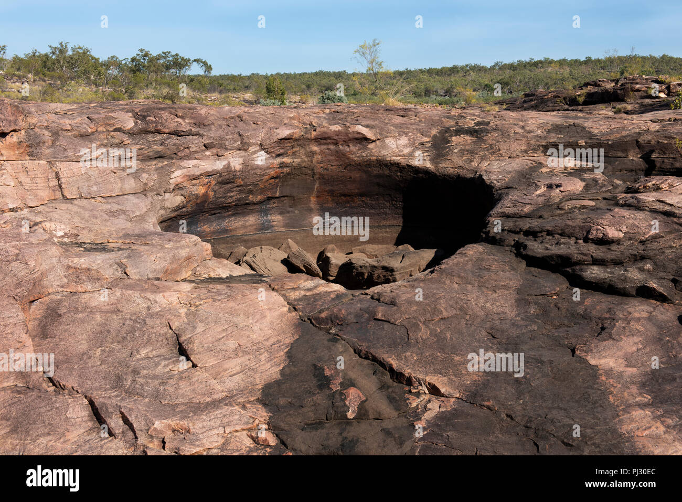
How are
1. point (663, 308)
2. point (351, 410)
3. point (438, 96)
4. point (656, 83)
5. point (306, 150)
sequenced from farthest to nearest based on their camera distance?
point (438, 96), point (656, 83), point (306, 150), point (663, 308), point (351, 410)

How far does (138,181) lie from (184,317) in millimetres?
3765

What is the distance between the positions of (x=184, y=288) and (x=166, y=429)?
6.35ft

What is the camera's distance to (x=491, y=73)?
42.8 metres

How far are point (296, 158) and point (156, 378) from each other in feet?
19.5

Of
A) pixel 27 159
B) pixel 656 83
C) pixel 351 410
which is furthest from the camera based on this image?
pixel 656 83

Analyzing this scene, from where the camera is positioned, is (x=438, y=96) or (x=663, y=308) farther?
(x=438, y=96)

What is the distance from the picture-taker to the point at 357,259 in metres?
7.60

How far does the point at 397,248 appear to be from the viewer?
32.1ft

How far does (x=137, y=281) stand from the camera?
212 inches

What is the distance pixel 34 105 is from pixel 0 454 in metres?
6.06

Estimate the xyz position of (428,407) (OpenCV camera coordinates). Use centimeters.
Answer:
(71, 127, 403)

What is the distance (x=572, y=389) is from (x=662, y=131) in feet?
20.9

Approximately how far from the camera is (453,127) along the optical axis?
9.65 metres

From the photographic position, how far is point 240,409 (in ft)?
13.1

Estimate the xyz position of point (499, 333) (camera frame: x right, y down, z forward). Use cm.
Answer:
(154, 80, 482)

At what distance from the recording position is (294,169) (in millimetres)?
9555

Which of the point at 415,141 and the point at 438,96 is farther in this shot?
the point at 438,96

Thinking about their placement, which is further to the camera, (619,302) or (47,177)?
(47,177)

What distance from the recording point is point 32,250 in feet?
16.7

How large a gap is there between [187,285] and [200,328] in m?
0.91

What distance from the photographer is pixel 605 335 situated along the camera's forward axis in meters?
4.63

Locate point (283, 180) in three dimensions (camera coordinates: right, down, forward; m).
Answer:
(-1.11, -1.36, 9.66)
